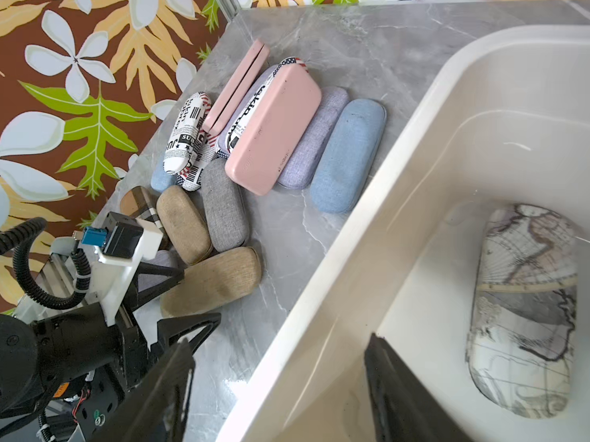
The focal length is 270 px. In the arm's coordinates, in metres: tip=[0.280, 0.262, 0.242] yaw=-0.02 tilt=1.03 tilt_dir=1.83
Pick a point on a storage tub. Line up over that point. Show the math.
Storage tub: pixel (531, 126)
Where the gripper would land: (356, 362)
Error right in the picture ~ 0.153 m
Error up in the picture ~ 0.140 m
Picture right, in the arm's axes = (cos(yaw), sin(yaw)) = (cos(-0.02), sin(-0.02)) = (1.000, -0.020)
Picture up, in the arm's axes = (-sin(yaw), cos(yaw)) = (0.020, 1.000)
Move = error right * picture right + error up * picture up = 0.153 * (1.000, -0.020) + 0.140 * (0.020, 1.000) = (0.156, 0.137) m
Goal = tip + move = (0.280, 0.262) + (0.156, 0.137) = (0.436, 0.399) m
Distance to move = sqrt(0.156**2 + 0.137**2) = 0.208 m
Lined up before moving (within 0.02 m)? 0.208 >= 0.02, so no
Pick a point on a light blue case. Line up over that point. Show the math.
Light blue case: pixel (339, 179)
Where the gripper would land: (356, 362)
Error right in the picture ~ 0.003 m
Error up in the picture ~ 0.191 m
Picture right, in the arm's axes = (cos(yaw), sin(yaw)) = (cos(-0.02), sin(-0.02)) = (1.000, -0.020)
Picture up, in the arm's axes = (-sin(yaw), cos(yaw)) = (0.020, 1.000)
Move = error right * picture right + error up * picture up = 0.003 * (1.000, -0.020) + 0.191 * (0.020, 1.000) = (0.007, 0.191) m
Goal = tip + move = (0.280, 0.262) + (0.007, 0.191) = (0.287, 0.453) m
Distance to move = sqrt(0.007**2 + 0.191**2) = 0.191 m
Lined up before moving (within 0.02 m)? 0.191 >= 0.02, so no
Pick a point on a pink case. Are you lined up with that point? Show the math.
Pink case: pixel (270, 138)
Where the gripper would land: (356, 362)
Error right in the picture ~ -0.071 m
Error up in the picture ~ 0.242 m
Picture right, in the arm's axes = (cos(yaw), sin(yaw)) = (cos(-0.02), sin(-0.02)) = (1.000, -0.020)
Picture up, in the arm's axes = (-sin(yaw), cos(yaw)) = (0.020, 1.000)
Move = error right * picture right + error up * picture up = -0.071 * (1.000, -0.020) + 0.242 * (0.020, 1.000) = (-0.066, 0.243) m
Goal = tip + move = (0.280, 0.262) + (-0.066, 0.243) = (0.214, 0.505) m
Distance to move = sqrt((-0.066)**2 + 0.243**2) = 0.252 m
Lined up (within 0.02 m)? 0.252 >= 0.02, so no
